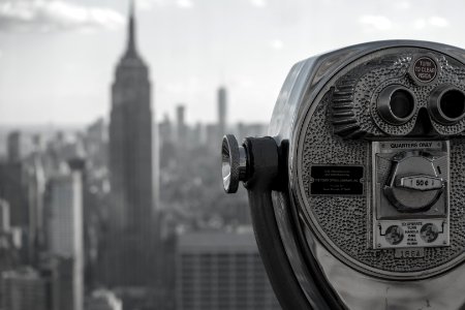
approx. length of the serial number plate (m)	0.04
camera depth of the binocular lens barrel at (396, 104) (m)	1.61
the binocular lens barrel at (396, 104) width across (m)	0.05
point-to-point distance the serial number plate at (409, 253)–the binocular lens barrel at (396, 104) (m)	0.19
